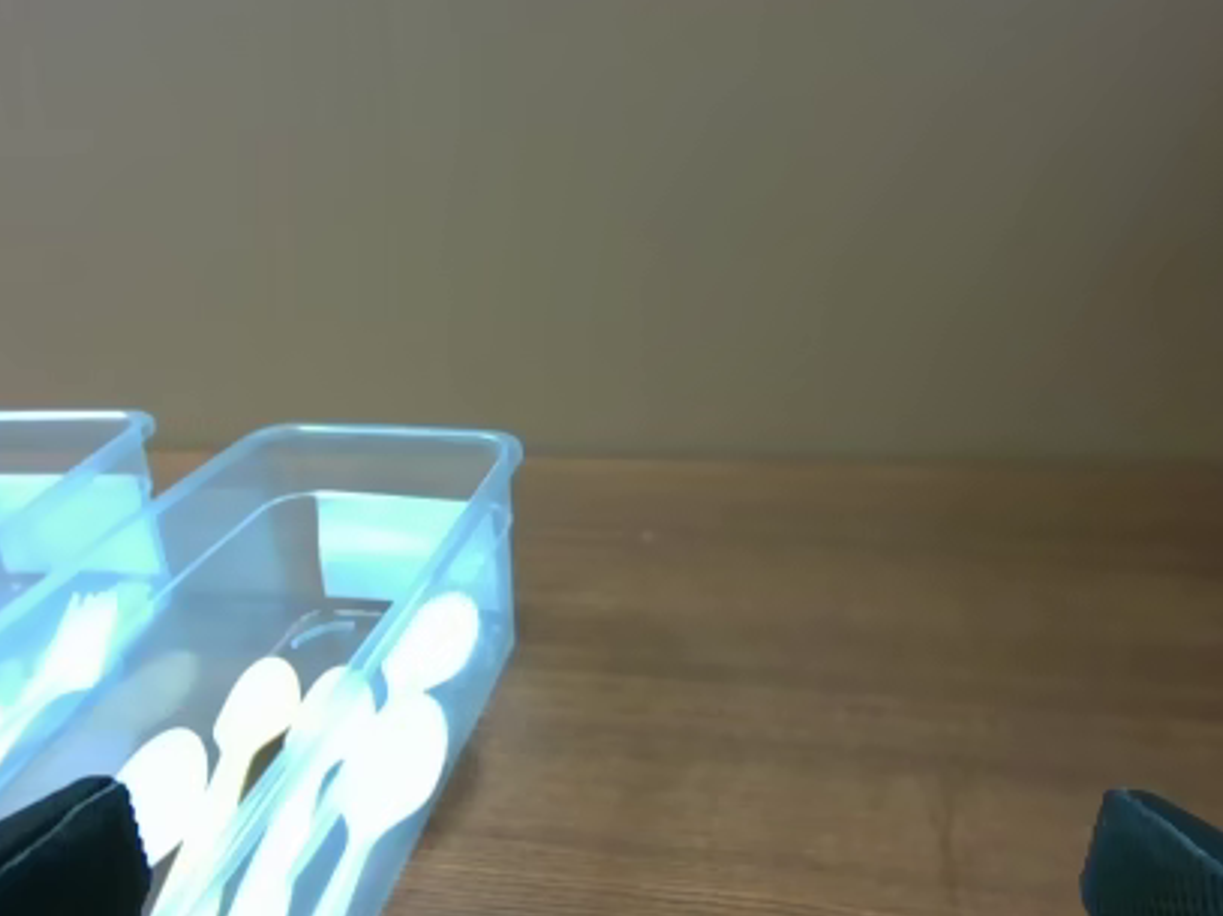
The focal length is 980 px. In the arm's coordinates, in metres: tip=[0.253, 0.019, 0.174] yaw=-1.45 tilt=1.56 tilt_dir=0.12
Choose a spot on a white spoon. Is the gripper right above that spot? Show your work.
White spoon: pixel (392, 776)
Where the gripper would land: below the picture
Error right in the picture ≈ -0.080 m
Error up in the picture ≈ 0.177 m
Picture right, in the arm's axes = (cos(yaw), sin(yaw)) = (cos(-1.45), sin(-1.45)) = (0.121, -0.993)
Picture up, in the arm's axes = (-sin(yaw), cos(yaw)) = (0.993, 0.121)
Move = error right × picture right + error up × picture up = -0.080 × (0.121, -0.993) + 0.177 × (0.993, 0.121) = (0.166, 0.101) m
New position = tip + move = (0.253, 0.019) + (0.166, 0.101) = (0.419, 0.120) m
Distance to move = √(0.166² + 0.101²) = 0.194 m
Lined up (within 0.02 m)? 0.194 ≥ 0.02, so no
